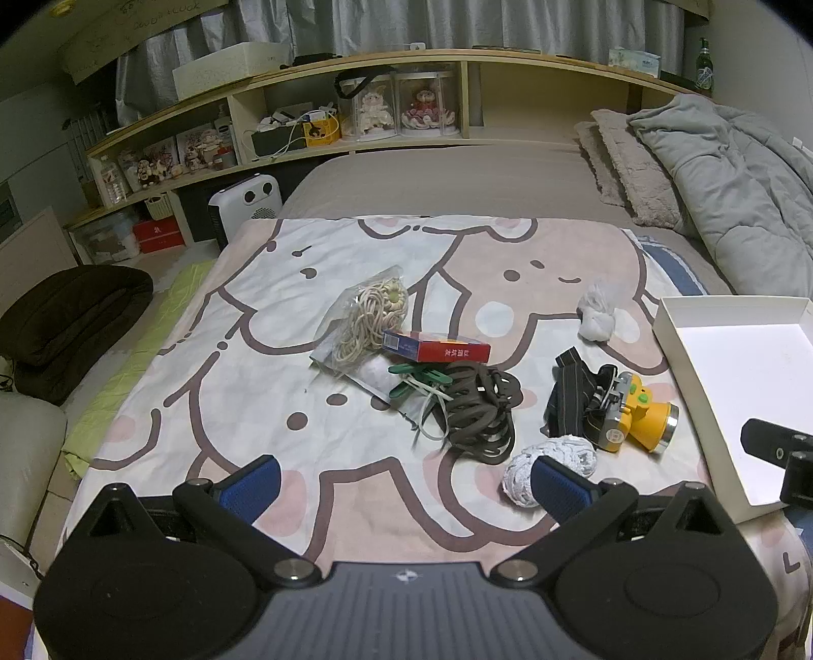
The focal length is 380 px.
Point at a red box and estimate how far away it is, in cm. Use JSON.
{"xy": [436, 348], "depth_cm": 32.8}
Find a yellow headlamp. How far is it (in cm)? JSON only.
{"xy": [638, 419], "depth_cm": 29.5}
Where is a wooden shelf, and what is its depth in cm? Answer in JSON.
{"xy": [542, 100], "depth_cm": 100.5}
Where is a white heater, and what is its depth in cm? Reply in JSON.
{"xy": [247, 206], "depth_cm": 95.7}
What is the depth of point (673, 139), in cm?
55.0
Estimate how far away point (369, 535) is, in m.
0.261
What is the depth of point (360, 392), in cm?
36.7
